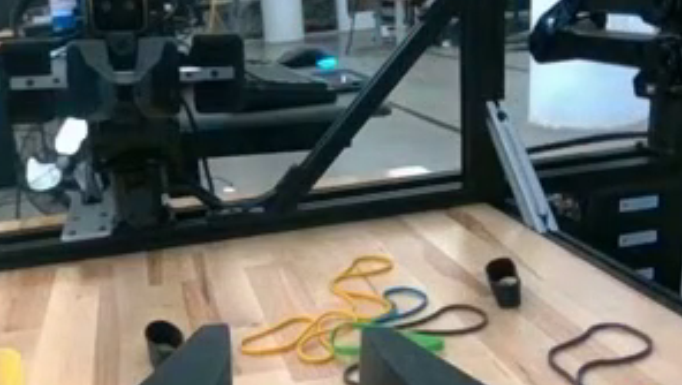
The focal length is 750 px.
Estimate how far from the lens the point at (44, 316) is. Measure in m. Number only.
0.478
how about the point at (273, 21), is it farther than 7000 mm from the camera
no
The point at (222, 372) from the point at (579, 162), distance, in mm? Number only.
809
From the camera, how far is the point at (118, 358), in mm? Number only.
429
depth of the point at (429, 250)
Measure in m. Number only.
0.580
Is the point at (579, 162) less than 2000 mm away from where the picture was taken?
yes
